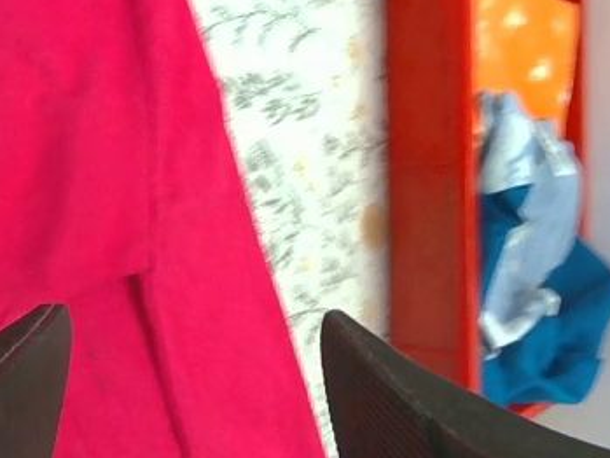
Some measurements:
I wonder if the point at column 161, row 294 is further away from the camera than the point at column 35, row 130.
Yes
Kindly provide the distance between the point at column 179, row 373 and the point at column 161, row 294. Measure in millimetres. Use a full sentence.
The distance of the point at column 179, row 373 from the point at column 161, row 294 is about 45 mm.
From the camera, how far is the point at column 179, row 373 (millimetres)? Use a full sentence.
The distance from the camera to the point at column 179, row 373 is 369 mm.
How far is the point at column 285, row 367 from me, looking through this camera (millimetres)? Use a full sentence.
The camera sees the point at column 285, row 367 at a depth of 445 mm.
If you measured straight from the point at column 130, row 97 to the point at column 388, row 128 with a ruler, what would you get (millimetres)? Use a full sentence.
The distance from the point at column 130, row 97 to the point at column 388, row 128 is 272 mm.
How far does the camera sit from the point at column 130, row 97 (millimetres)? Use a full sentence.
Seen from the camera, the point at column 130, row 97 lies at a depth of 348 mm.
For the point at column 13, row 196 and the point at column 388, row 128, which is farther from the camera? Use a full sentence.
For the point at column 13, row 196 versus the point at column 388, row 128, the deeper object is the point at column 388, row 128.
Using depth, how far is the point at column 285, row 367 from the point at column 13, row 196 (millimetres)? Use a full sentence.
Measured in 3D, the distance from the point at column 285, row 367 to the point at column 13, row 196 is 220 mm.
